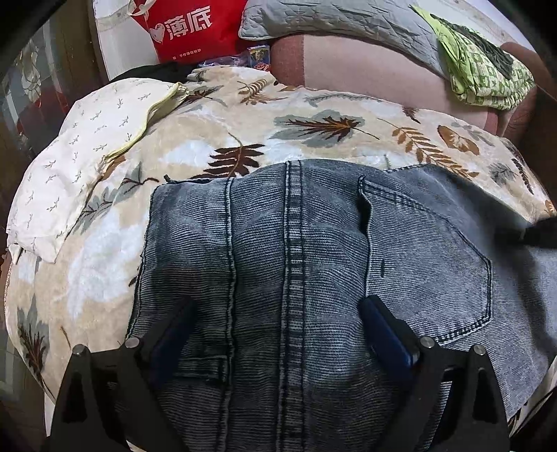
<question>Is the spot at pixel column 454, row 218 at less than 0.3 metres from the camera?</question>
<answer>Yes</answer>
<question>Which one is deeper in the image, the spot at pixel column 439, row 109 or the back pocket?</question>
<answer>The spot at pixel column 439, row 109</answer>
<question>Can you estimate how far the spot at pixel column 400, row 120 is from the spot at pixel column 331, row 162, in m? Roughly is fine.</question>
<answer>Approx. 0.30 metres</answer>
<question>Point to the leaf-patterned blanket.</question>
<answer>column 313, row 115</answer>
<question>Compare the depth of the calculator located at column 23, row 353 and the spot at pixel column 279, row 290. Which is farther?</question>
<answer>Calculator not visible</answer>
